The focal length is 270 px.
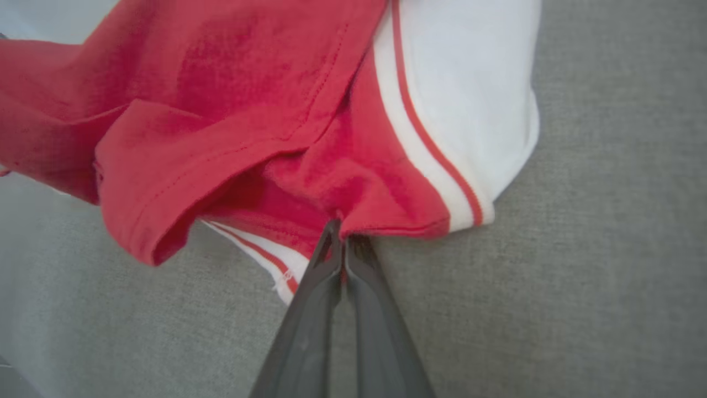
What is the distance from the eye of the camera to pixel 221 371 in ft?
0.362

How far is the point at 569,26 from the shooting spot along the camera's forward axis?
0.109 meters

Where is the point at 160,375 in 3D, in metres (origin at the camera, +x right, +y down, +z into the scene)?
(-0.091, 0.083, 0.122)

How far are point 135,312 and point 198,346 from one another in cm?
4.3

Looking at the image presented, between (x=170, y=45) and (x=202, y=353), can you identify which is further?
(x=170, y=45)

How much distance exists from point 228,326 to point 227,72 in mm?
121

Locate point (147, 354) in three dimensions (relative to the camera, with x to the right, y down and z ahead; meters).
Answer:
(-0.100, 0.075, 0.125)

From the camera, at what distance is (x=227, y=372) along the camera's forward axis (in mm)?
109

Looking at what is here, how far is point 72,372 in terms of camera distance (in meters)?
0.133

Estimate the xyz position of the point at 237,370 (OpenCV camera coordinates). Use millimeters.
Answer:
(-48, 71, 109)

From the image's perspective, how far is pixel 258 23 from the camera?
0.422 feet

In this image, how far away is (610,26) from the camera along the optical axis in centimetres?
10.4

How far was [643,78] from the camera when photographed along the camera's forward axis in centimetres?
8.8

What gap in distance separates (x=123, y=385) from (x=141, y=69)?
163mm

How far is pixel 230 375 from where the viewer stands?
10.9 centimetres

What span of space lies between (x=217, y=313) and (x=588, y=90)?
0.166m

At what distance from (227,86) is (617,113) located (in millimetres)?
161

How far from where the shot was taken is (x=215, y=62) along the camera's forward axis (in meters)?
0.135

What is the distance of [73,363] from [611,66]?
28.0 cm

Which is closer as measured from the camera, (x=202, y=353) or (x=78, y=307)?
(x=202, y=353)
